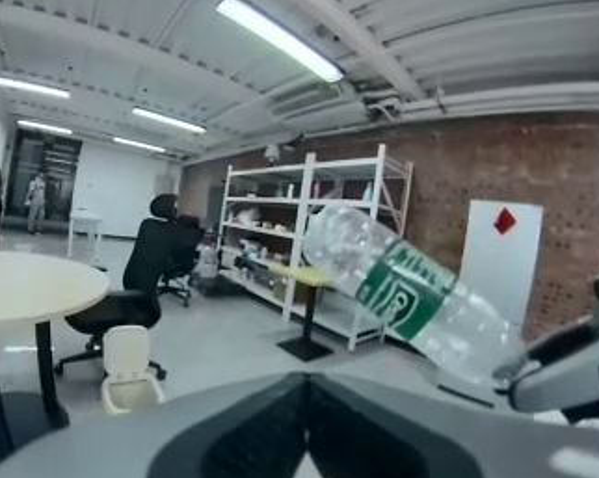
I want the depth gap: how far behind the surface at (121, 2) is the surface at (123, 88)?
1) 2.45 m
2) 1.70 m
2
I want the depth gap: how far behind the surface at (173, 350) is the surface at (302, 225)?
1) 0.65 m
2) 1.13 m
2
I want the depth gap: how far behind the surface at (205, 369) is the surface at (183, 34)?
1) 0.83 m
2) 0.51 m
2
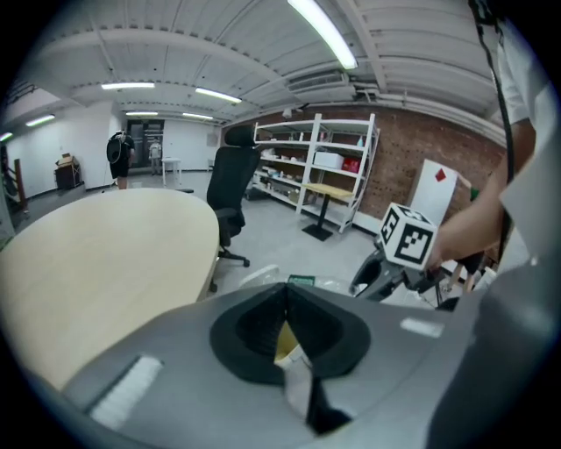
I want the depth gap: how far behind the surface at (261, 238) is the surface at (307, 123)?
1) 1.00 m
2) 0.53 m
2
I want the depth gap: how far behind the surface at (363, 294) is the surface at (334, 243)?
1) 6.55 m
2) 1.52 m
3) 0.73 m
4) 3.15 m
2
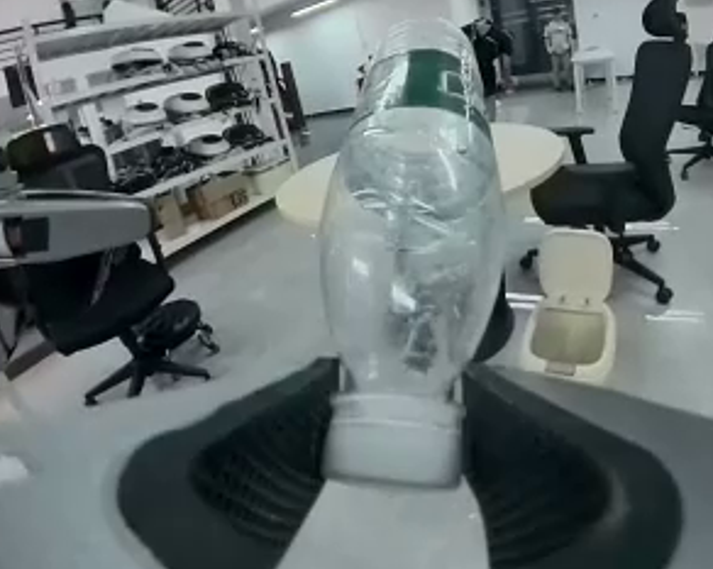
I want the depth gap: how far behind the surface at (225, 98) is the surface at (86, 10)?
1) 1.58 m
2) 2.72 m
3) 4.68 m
2
